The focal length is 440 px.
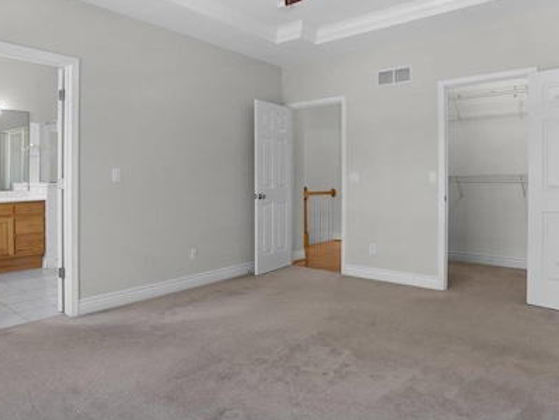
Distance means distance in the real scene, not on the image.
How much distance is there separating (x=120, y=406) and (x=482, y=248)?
5476 millimetres

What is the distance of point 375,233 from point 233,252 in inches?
65.1

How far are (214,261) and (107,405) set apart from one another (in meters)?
2.74

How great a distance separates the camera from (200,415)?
6.99ft

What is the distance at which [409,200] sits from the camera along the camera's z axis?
4949mm

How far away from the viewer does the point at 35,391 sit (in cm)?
227

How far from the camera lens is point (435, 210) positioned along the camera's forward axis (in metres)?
4.77

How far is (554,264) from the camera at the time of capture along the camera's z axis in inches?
161

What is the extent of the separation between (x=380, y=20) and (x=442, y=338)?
3032 millimetres

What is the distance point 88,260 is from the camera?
3607mm

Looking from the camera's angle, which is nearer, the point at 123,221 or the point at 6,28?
the point at 6,28

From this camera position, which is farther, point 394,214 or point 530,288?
point 394,214

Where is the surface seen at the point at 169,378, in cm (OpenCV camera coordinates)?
(-64, 97, 250)

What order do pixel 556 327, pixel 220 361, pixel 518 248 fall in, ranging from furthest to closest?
pixel 518 248, pixel 556 327, pixel 220 361

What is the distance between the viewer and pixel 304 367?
2731mm

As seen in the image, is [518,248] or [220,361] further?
[518,248]

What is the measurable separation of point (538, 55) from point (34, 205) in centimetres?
562

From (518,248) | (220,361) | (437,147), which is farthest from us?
(518,248)

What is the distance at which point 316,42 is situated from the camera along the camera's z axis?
16.0 ft

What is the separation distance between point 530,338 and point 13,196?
5692 millimetres

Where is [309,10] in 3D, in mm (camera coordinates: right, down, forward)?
(275, -1954, 4277)

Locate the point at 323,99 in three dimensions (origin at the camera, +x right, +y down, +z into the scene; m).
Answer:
(0.52, -1.38, 5.47)

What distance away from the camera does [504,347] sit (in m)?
3.18
